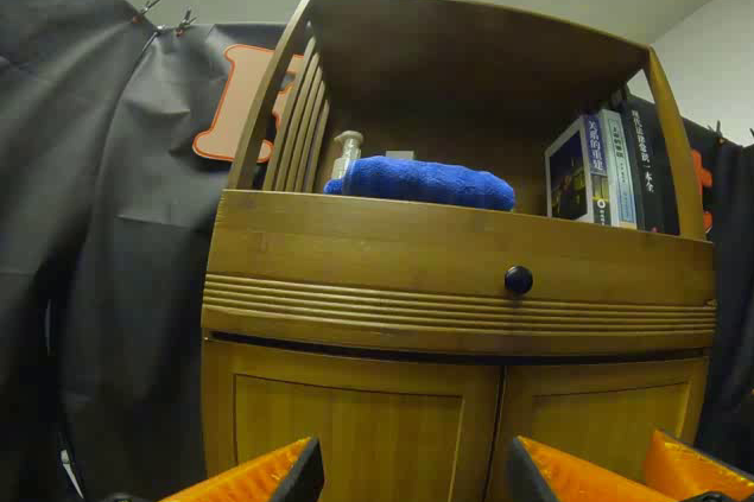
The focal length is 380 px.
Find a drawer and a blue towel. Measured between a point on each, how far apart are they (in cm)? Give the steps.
Drawer: pixel (341, 271), depth ≈ 31.1 cm
Blue towel: pixel (388, 179), depth ≈ 36.7 cm
Offset in the image plane ≈ 10.8 cm
Depth offset = 36.7 - 31.1 = 5.6 cm
Distance = sqrt(offset in the image plane^2 + depth offset^2) = sqrt(10.8^2 + 5.6^2) = 12.2 cm
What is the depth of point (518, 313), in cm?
31.8
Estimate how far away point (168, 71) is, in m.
0.636
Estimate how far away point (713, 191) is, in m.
0.861
